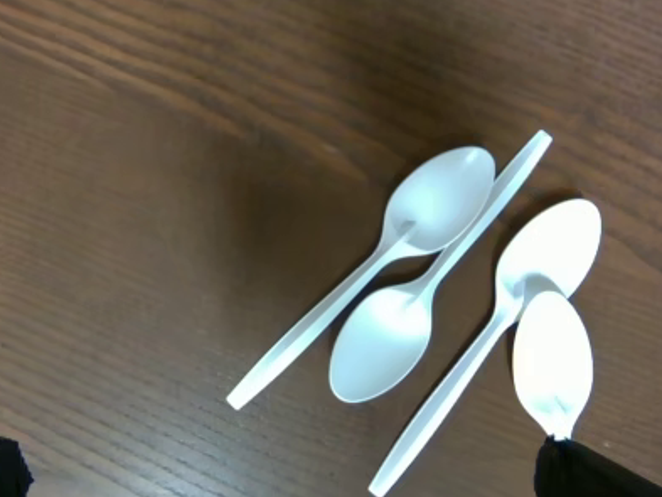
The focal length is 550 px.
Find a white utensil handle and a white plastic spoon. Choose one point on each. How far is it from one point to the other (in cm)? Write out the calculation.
White utensil handle: pixel (437, 406), depth: about 25.5 cm
White plastic spoon: pixel (553, 352), depth: about 25.2 cm
Offset across the image: about 5.9 cm
Depth offset = 25.5 - 25.2 = 0.3 cm
Total distance = sqrt(offset across the image^2 + depth offset^2) = sqrt(5.9^2 + 0.3^2) = 5.9 cm
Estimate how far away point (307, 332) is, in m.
0.26
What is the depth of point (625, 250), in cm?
26.8
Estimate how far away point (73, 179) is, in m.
0.27
